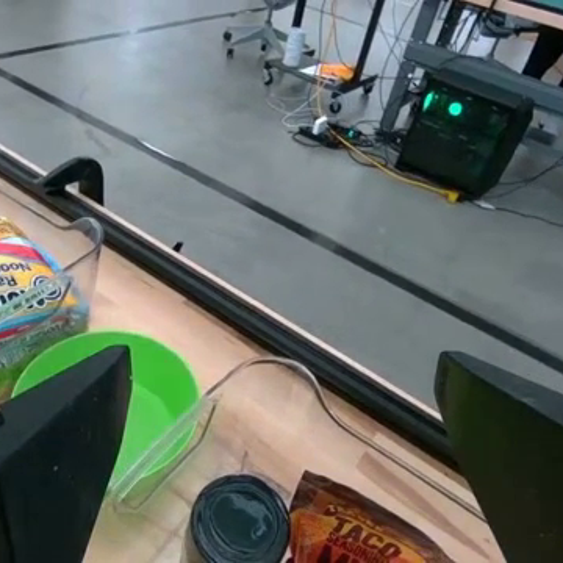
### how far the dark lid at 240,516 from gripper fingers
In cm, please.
14.1 cm

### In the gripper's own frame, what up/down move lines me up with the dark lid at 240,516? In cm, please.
Down 11.9 cm

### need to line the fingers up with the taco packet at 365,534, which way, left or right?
Right

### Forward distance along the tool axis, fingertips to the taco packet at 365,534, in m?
0.092 m

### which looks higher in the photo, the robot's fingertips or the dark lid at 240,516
The robot's fingertips

